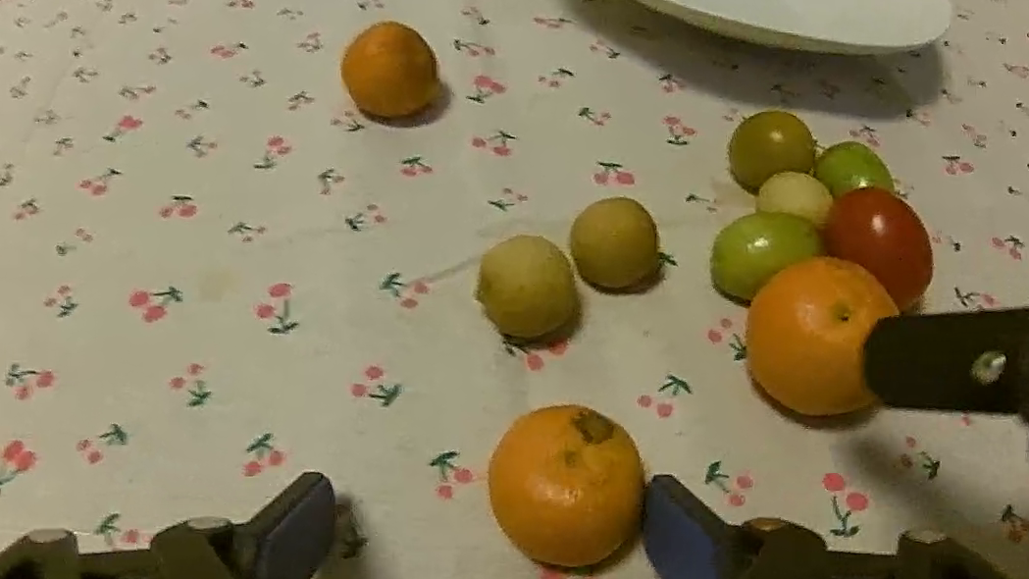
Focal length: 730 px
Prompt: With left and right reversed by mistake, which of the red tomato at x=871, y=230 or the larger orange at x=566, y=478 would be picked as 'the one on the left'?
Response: the red tomato

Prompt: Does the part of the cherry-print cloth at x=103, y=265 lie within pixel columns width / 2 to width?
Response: no

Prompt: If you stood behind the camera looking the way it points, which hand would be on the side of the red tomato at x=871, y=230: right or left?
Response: right

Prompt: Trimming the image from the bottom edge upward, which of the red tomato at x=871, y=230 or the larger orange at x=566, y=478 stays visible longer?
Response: the red tomato

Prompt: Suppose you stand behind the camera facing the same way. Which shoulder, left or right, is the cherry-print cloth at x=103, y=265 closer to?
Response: left

